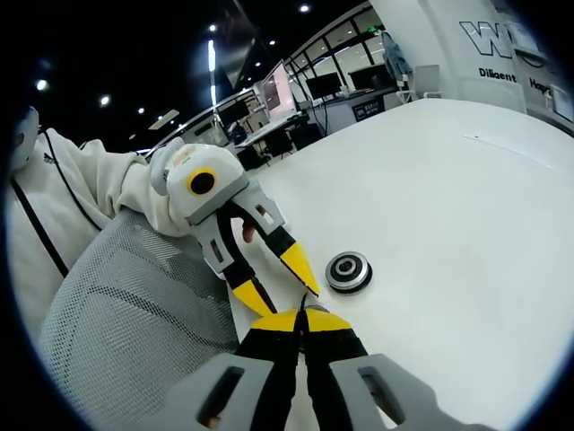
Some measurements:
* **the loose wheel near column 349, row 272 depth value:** 6.4 inches
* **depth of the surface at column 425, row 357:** 3.5 inches
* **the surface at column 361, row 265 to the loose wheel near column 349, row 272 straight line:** 0.6 inches
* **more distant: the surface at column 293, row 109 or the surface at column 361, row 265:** The surface at column 293, row 109
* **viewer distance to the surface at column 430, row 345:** 3.7 inches
